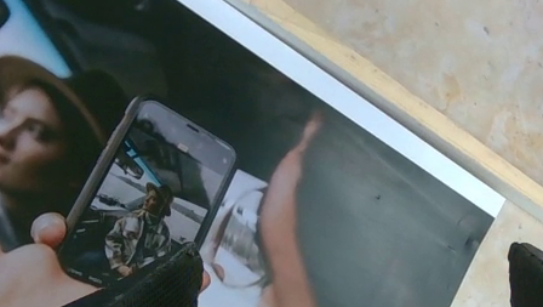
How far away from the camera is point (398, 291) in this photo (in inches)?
13.47

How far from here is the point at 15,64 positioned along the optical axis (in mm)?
307

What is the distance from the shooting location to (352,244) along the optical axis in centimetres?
34.0

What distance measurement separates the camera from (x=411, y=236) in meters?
0.35

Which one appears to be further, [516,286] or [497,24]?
[497,24]

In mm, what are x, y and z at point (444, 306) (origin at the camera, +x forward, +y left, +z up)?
(348, -121, -107)

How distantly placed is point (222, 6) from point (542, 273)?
0.27 metres

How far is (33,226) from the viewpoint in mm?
298

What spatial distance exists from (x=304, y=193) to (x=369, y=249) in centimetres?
5.8

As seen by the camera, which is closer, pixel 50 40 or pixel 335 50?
pixel 50 40

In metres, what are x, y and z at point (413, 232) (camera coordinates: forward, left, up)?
(0.352, -0.099, -0.055)

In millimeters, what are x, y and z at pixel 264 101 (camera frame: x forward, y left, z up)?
(336, 3, 32)

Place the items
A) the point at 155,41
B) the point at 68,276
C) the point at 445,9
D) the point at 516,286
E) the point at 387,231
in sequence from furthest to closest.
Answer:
the point at 445,9 > the point at 387,231 > the point at 155,41 > the point at 68,276 > the point at 516,286

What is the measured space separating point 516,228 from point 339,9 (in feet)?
0.69

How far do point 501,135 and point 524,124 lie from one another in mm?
25

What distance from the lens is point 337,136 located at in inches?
13.62

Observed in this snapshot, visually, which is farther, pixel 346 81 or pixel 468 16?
pixel 468 16

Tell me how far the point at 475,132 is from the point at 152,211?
0.23 m

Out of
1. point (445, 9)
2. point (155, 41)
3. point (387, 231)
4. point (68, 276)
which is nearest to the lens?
point (68, 276)

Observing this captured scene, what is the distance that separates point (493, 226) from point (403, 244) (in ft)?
0.26

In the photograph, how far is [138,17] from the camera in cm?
32.5

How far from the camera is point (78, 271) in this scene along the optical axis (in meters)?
0.30

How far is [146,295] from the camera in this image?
0.11 metres
